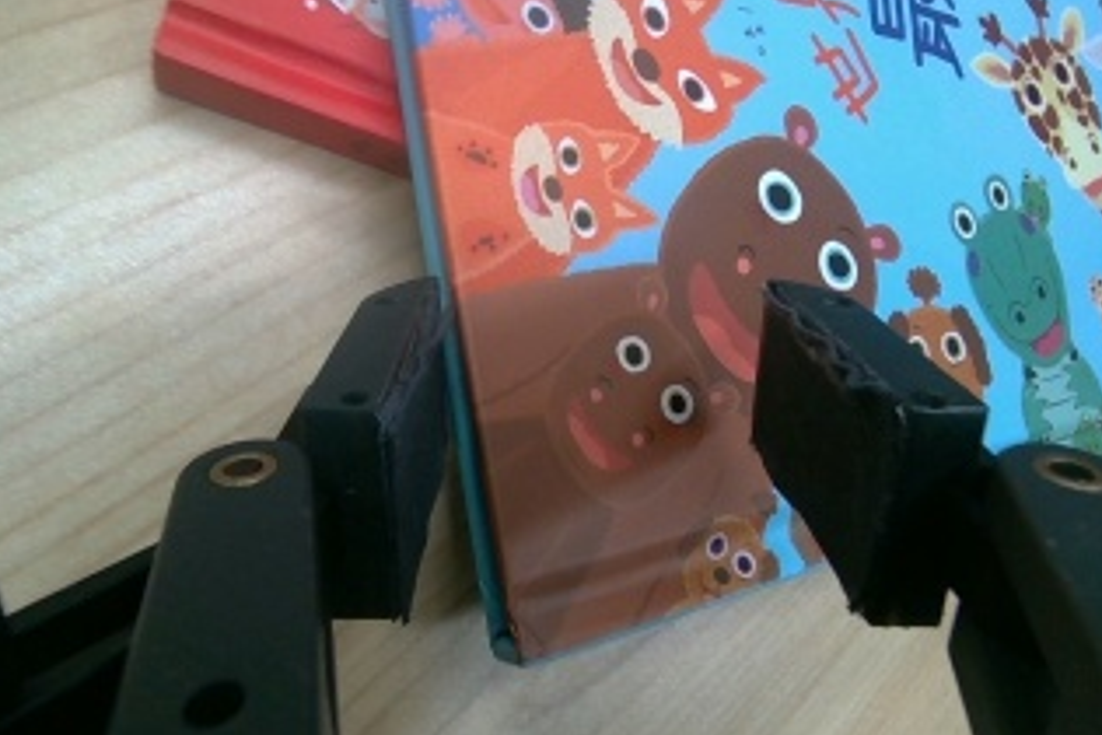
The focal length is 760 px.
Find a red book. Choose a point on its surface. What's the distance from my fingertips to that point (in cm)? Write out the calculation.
Where the fingertips would meet: at (595, 342), depth ≈ 11.2 cm
Red book: at (267, 29), depth ≈ 10.6 cm
Forward = object depth − fingertip depth = 10.6 − 11.2 = -0.6 cm
Right of the fingertips ≈ -4.6 cm
Down from the fingertips ≈ -4.4 cm
Total distance = √(forward² + right² + down²) = √((-0.6)² + (-4.6)² + (-4.4)²) = 6.4 cm
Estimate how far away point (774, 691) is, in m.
0.13
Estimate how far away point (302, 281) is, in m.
0.11
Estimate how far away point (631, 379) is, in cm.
10.0
